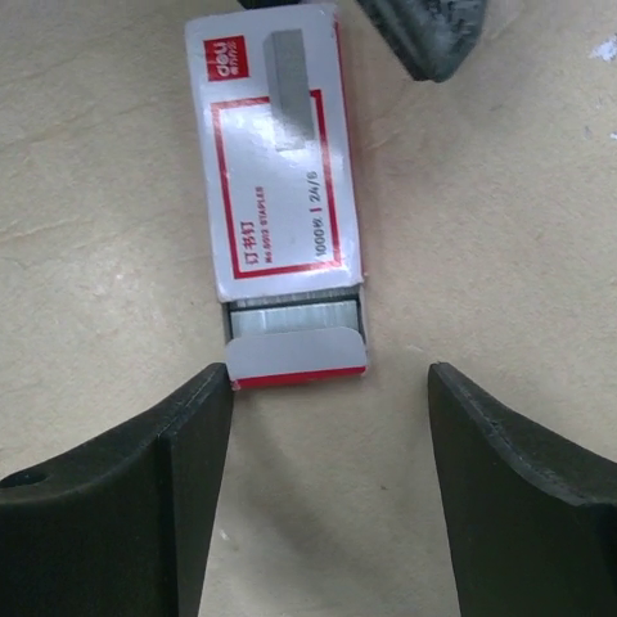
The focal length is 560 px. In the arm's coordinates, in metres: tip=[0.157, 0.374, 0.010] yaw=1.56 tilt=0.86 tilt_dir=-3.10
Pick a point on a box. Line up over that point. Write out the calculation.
Box: pixel (265, 50)
Spot straight below the gripper: (328, 374)
Offset right in the picture ≈ -0.016 m
Offset up in the picture ≈ 0.082 m
Picture right, in the arm's axes = (cos(yaw), sin(yaw)) = (cos(1.56), sin(1.56)) = (0.011, 1.000)
Picture up, in the arm's axes = (-sin(yaw), cos(yaw)) = (-1.000, 0.011)
Move = offset right × picture right + offset up × picture up = -0.016 × (0.011, 1.000) + 0.082 × (-1.000, 0.011) = (-0.082, -0.015) m
Target = tip + move = (0.157, 0.374) + (-0.082, -0.015) = (0.075, 0.359) m
Length of the move = √((-0.082)² + (-0.015)²) = 0.083 m
Lined up to begin with (within 0.02 m)? 0.083 ≥ 0.02, so no
